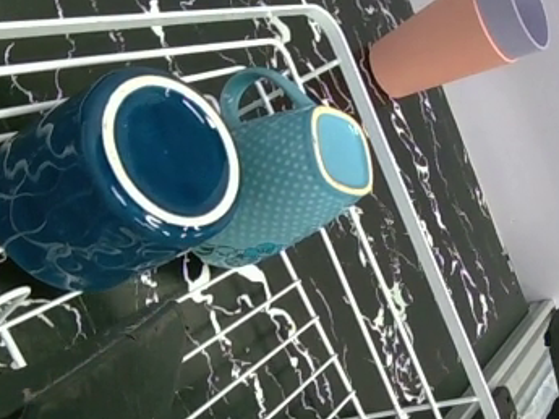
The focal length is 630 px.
So how far away from us is the salmon cup @ [439, 39] in this picture? 56.6 centimeters.
Of the two, the spot at pixel [350, 398] and the spot at pixel [483, 75], which one is farther back? The spot at pixel [483, 75].
Pick the farther one: the spot at pixel [470, 141] or the spot at pixel [413, 120]. The spot at pixel [470, 141].
What distance separates the spot at pixel [305, 89] from the camera? 54.5 centimeters.
